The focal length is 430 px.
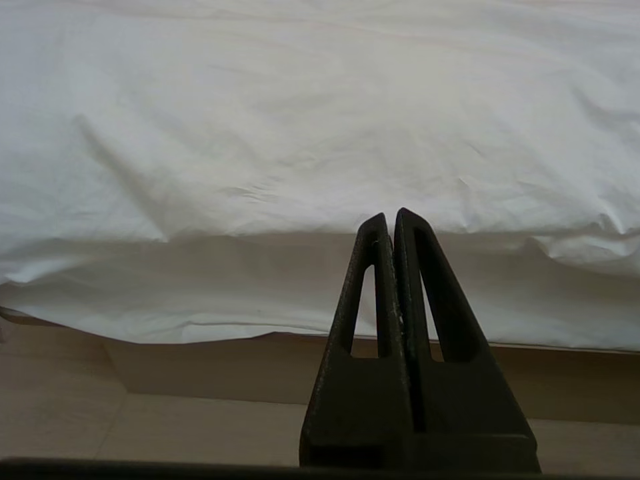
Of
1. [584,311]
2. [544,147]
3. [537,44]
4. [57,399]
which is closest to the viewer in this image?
[544,147]

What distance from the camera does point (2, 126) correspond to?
1.358 ft

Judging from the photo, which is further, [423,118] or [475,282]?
[475,282]

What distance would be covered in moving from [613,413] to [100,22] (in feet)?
3.193

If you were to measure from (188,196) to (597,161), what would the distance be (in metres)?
0.367

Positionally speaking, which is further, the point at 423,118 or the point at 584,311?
the point at 584,311

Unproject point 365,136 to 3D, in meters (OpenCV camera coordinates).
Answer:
(0.043, -0.095, 0.398)

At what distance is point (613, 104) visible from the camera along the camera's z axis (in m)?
0.393

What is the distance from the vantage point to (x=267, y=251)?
508 mm

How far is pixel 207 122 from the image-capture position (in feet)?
1.335

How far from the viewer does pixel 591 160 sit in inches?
14.75

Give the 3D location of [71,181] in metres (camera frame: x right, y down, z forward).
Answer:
(-0.222, -0.053, 0.407)

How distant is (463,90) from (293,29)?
206mm

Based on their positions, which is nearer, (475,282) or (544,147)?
(544,147)

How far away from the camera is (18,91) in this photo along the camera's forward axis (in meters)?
0.424

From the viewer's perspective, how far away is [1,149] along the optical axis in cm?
41.0

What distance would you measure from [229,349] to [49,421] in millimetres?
388

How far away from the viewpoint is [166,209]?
401 mm

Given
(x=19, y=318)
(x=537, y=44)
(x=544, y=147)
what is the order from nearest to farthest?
(x=544, y=147)
(x=537, y=44)
(x=19, y=318)

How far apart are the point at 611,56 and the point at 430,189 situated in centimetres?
24.3

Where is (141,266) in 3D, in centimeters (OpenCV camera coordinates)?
(-21.0, 3.1, 53.3)

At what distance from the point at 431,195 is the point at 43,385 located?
86.3 cm

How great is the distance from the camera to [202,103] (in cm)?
41.4
